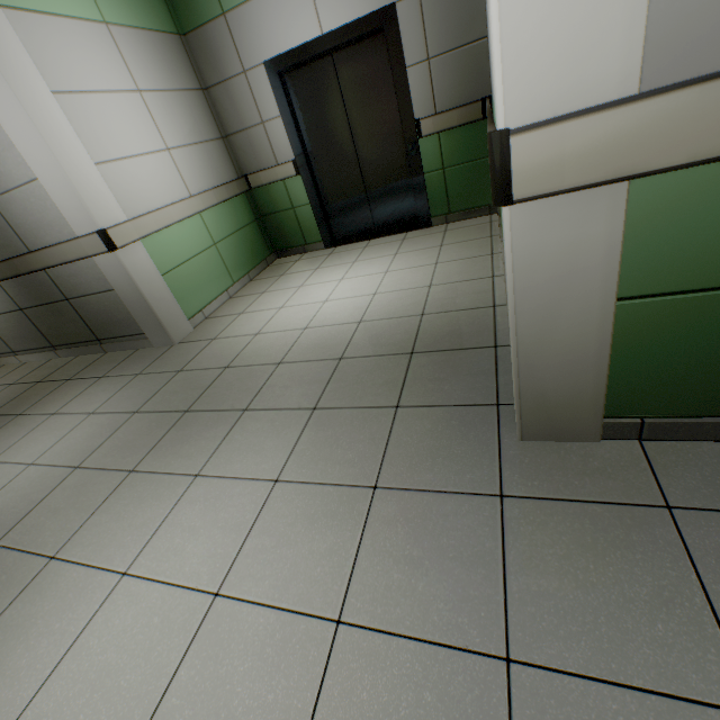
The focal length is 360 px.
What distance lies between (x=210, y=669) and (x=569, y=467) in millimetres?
1406

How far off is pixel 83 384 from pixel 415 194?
4.06 meters

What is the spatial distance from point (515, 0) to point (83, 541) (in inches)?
100

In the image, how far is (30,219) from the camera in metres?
3.15

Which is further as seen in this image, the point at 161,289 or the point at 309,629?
the point at 161,289

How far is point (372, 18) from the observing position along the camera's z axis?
349 centimetres

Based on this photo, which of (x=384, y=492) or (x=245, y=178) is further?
(x=245, y=178)

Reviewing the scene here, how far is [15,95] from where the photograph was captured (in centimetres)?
250

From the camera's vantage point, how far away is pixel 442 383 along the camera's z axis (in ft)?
6.47

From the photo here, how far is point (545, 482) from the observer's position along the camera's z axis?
134 centimetres

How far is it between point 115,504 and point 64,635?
24.4 inches

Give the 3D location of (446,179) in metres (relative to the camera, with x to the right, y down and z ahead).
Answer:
(0.99, -2.09, 4.16)

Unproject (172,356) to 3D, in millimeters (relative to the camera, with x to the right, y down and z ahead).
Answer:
(-1751, -37, 3365)

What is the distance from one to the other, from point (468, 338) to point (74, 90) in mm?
3656

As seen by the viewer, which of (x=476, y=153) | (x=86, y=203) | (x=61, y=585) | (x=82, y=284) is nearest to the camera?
(x=61, y=585)

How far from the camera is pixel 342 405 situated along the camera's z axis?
6.73ft

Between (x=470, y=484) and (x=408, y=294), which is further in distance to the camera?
(x=408, y=294)

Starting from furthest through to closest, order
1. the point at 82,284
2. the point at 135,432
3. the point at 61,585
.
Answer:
the point at 82,284 → the point at 135,432 → the point at 61,585

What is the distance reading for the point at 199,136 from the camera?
162 inches

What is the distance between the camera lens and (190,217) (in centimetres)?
391

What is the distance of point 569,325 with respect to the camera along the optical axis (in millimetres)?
1173

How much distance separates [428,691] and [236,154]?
539cm

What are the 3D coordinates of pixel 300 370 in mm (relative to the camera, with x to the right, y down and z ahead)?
(-410, 74, 2498)
